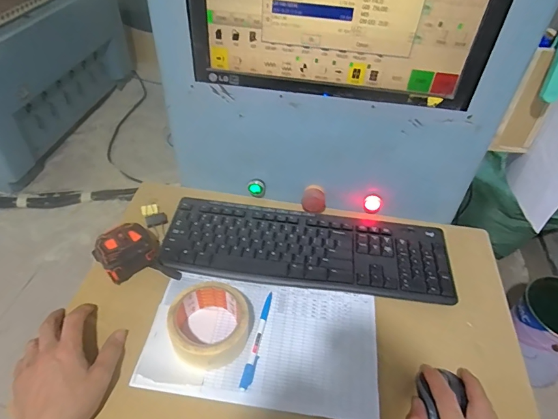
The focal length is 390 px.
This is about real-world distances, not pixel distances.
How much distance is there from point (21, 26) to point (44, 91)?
0.360 m

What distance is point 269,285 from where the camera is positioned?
56.7 cm

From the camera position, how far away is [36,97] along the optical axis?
230.9 cm

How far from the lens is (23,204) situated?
2266 millimetres

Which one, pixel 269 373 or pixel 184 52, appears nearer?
pixel 269 373

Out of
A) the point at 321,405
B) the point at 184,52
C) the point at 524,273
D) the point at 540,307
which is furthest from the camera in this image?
the point at 524,273

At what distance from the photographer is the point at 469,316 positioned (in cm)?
55.9

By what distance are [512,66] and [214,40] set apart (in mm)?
381

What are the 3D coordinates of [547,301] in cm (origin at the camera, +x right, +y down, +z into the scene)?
(101.9, 35.0, 148.3)

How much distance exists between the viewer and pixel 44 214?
2.236m

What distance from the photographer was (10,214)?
7.360 feet

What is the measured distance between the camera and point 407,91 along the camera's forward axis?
52.8 centimetres

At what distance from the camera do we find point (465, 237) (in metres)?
0.642

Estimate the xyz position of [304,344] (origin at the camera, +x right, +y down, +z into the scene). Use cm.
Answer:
(3.3, 17.8, 51.5)

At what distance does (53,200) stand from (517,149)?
7.963ft

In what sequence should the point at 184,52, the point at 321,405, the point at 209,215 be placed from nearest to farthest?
the point at 321,405
the point at 184,52
the point at 209,215

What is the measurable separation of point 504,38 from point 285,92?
0.910ft

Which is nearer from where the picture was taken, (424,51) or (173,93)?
(424,51)

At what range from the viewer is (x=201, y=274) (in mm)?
572

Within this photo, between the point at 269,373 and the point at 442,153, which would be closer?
the point at 269,373

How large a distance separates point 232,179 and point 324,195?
6.33 inches

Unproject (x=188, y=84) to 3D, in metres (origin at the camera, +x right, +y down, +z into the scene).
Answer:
(-0.131, -0.181, 0.567)

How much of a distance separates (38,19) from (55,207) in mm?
1099
